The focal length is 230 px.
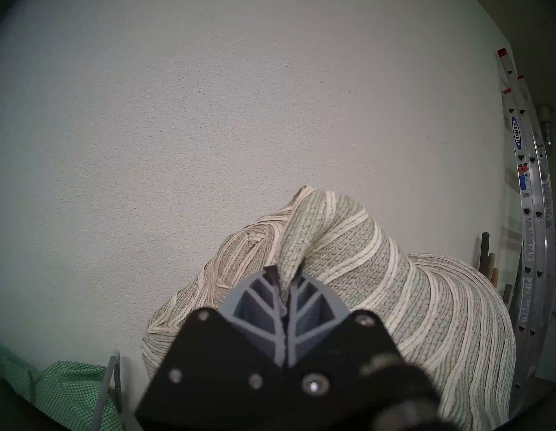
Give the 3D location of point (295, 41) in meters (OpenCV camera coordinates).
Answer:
(0.045, -0.473, 0.568)

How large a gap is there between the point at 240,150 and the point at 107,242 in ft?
1.138

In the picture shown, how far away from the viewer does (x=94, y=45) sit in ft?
1.291

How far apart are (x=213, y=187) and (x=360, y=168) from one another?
0.421 metres

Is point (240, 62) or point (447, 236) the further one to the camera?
point (447, 236)

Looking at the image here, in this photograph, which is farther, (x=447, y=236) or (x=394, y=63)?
(x=447, y=236)

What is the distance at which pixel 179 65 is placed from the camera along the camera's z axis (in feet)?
1.540

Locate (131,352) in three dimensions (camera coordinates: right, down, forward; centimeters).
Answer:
(-32.5, 30.5, 45.6)

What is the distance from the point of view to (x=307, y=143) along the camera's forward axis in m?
0.595

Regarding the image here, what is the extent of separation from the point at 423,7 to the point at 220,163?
1.158 meters

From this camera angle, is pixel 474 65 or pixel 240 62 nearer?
pixel 240 62

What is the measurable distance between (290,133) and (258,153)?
10.5 cm

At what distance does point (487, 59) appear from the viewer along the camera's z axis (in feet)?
3.324

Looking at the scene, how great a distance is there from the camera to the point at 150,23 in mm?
435

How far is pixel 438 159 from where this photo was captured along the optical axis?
0.799 metres

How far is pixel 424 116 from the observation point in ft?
2.504

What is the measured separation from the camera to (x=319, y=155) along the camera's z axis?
0.608 m

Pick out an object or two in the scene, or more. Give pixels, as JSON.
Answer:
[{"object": "striped sun hat", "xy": [392, 289]}]
